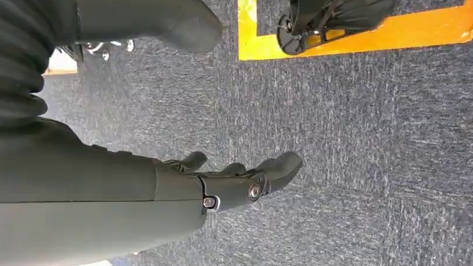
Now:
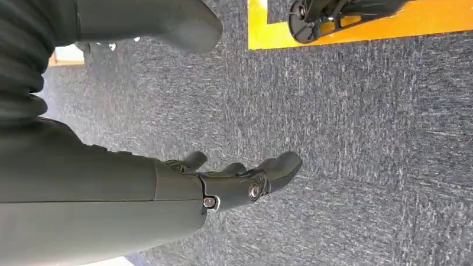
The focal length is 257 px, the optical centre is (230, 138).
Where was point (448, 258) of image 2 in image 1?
[433, 263]
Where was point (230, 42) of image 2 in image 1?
[221, 53]
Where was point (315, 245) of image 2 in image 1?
[306, 252]
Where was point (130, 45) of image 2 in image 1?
[123, 55]
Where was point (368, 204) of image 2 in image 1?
[355, 210]
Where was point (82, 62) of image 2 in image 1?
[75, 71]
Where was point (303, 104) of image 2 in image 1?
[291, 113]
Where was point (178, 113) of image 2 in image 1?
[170, 122]
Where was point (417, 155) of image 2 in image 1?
[400, 163]
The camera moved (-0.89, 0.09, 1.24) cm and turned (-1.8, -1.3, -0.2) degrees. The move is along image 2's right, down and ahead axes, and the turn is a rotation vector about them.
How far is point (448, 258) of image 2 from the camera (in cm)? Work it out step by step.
In image 1: (433, 263)
Lens distortion: small
With the camera's turn undone = (433, 263) rotated by (1.8, 1.3, 0.2) degrees = (439, 256)
Parallax in x = 439 - 448 = -9 px, too small to triangulate
Estimated depth ≈ 51.6 cm
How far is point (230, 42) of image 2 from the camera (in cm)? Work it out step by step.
In image 1: (221, 53)
Lens distortion: small
With the camera's turn undone = (221, 53) rotated by (1.8, 1.3, 0.2) degrees = (227, 44)
Parallax in x = 227 - 230 = -3 px, too small to triangulate
Estimated depth ≈ 75.4 cm
